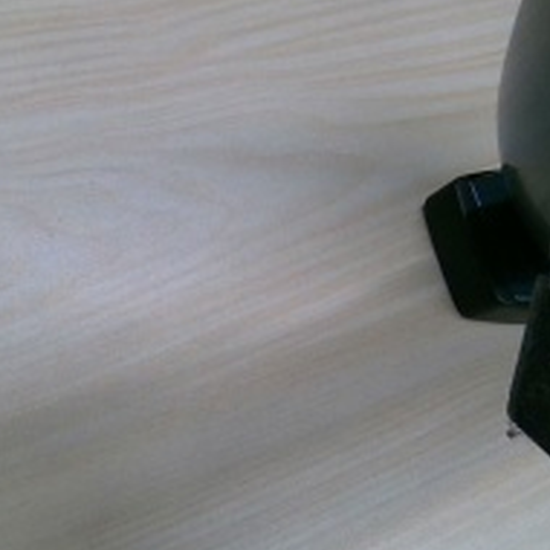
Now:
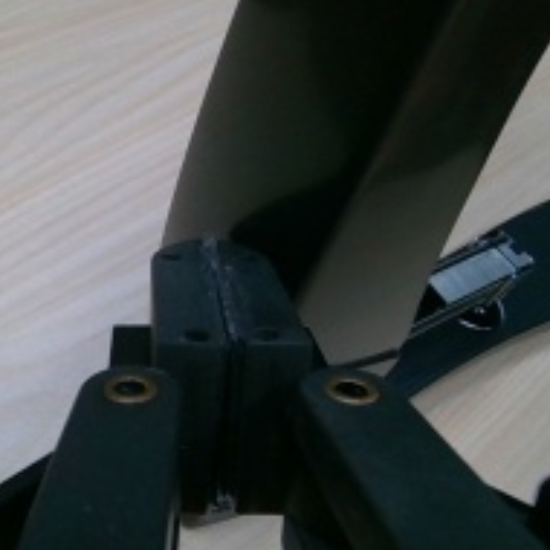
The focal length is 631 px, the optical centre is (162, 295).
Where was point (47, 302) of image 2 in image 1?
[361, 75]
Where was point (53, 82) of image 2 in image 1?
out of view
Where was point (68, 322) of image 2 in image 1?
[377, 100]
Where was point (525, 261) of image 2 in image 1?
out of view
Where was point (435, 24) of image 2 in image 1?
moved
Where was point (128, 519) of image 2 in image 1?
on the gripper
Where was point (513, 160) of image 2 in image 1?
out of view
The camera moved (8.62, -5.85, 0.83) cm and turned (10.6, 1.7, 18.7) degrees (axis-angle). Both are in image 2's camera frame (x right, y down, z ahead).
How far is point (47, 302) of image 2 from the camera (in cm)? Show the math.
Same point in image 1: (361, 75)
Lens distortion: small
Without the rotation = (361, 75) rotated by (-10.6, -1.7, -18.7) degrees = (273, 153)
Disparity in x = 273 - 47 = 226 px
Pixels from centre = 273 - 162 = 111 px
Depth = (focal length × move right - pixels from centre × move ahead) / disparity = (631 × 8.62 - 111 × 0.83) / 226 = (5439.22 - 92.13) / 226 = 5347.09 / 226 = 23.7 cm
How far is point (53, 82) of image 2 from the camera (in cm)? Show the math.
Same point in image 1: out of view, so can't triangulate
Depth ≈ 30.7 cm
